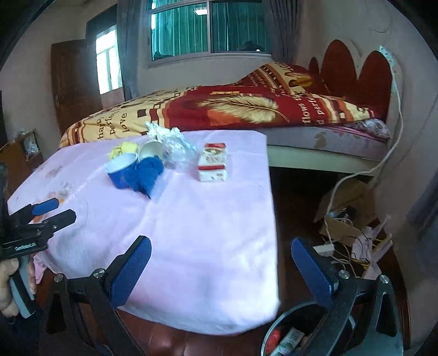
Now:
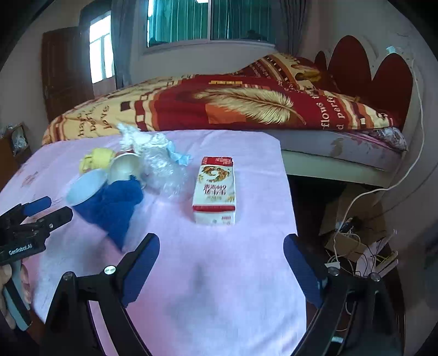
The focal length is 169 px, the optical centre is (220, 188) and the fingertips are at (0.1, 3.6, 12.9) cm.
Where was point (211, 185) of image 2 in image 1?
[210, 157]
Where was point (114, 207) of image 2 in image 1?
[145, 171]
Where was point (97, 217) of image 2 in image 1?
[131, 177]
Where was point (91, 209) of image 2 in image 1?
[126, 175]
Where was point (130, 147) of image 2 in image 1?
[154, 137]
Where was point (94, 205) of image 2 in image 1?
[128, 172]
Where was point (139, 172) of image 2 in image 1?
[161, 152]
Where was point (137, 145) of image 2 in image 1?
[160, 135]
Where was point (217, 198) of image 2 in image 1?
[213, 162]
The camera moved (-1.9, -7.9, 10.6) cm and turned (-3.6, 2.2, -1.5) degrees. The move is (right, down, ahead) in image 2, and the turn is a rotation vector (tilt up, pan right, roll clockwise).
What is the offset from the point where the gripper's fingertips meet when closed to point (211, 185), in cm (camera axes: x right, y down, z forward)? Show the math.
In image 1: (210, 157)
Lens distortion: small
Corrected for the turn = (210, 157) rotated by (3.6, -2.2, 1.5) degrees = (204, 145)
Parallax in y = 145 - 185 = -40 px
Pixels from centre = 145 - 188 = -43 px
Depth = (focal length · move down - pixels from centre · move ahead) / parallax = (169 · (-7.9) - (-43) · 10.6) / (-40) = (-1335.1 - (-455.8)) / (-40) = -879.3 / (-40) = 22.0 cm
Right of the camera = (x - centre x) · depth / focal length = (211 - 220) · 22.0 / 169 = -1.2 cm
Down from the camera = (y - centre y) · depth / focal length = (185 - 188) · 22.0 / 169 = -0.4 cm
From the fingertips = (right, down, depth) - fingertips = (-1.2, -0.4, 22.0) - (0.1, 3.6, 12.9) = (-1.3, -4.0, 9.1) cm
Between the fingers? no
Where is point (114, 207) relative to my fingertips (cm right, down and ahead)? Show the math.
In image 1: (145, 171)
Lens distortion: too large to triangulate
Depth by eye ≈ 17.3 cm
Right of the camera ≈ -12.9 cm
Down from the camera ≈ 2.3 cm
From the fingertips = (right, down, depth) - fingertips = (-12.9, 2.3, 17.3) - (0.1, 3.6, 12.9) = (-13.0, -1.3, 4.4) cm
Between the fingers? no
